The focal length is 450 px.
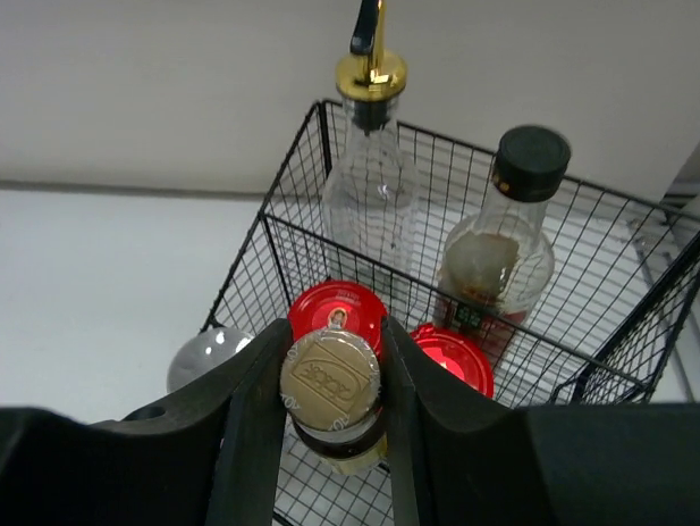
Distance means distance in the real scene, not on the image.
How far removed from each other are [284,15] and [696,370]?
1.761ft

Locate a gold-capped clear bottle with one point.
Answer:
(371, 164)

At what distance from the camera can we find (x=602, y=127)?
49.9cm

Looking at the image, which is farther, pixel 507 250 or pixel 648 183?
pixel 648 183

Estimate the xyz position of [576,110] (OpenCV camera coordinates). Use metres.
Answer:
(0.249, -0.167, 0.488)

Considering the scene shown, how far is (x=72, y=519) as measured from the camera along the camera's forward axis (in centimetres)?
3.9

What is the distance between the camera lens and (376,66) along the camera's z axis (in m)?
0.208

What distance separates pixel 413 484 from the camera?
0.245 feet

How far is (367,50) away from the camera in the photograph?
0.189 m

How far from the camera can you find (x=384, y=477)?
1.245ft

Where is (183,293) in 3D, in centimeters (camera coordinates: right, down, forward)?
(-19.0, 3.5, 51.1)

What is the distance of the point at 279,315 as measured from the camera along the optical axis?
0.488 meters

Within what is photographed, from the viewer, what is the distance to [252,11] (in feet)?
1.453

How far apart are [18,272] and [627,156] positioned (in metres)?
0.745

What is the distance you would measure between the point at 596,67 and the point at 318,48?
0.283 metres

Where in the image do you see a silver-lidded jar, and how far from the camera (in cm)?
(207, 357), 25.3 cm

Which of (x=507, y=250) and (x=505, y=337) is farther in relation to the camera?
(x=505, y=337)

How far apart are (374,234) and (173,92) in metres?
0.374

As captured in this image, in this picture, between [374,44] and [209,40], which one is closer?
[374,44]

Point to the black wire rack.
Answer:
[623, 385]

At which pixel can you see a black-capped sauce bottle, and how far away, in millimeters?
[498, 249], 247 millimeters
